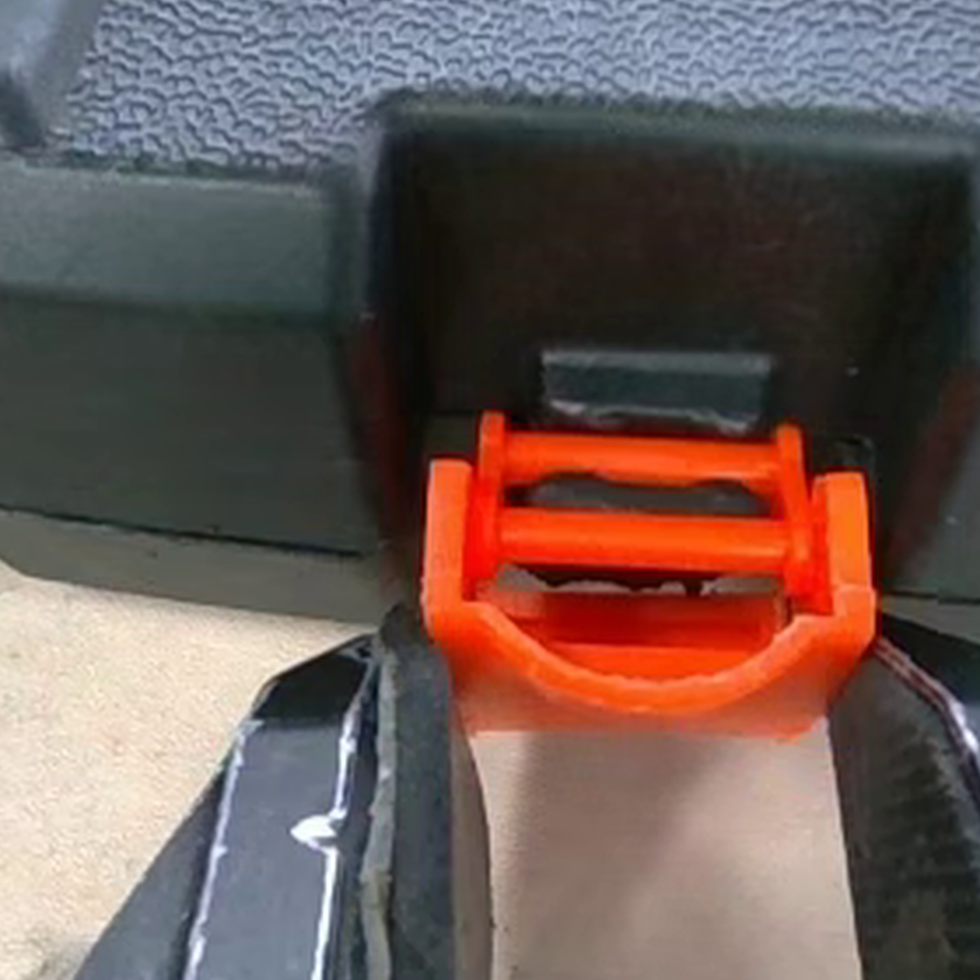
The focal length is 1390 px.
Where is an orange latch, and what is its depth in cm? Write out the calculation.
Position in the image: (705, 659)
Endpoints: (424, 568), (869, 580)
Apparent size = √((869 − 424)² + (580 − 568)²) = 445 px
Real size ≈ 2.7 cm
Distance from the camera = focal length × real size / apparent size = 1390 × 2.7 / 445 = 8.4 cm
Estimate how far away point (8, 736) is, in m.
0.118
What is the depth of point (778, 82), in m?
0.074
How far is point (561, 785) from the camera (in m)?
0.118
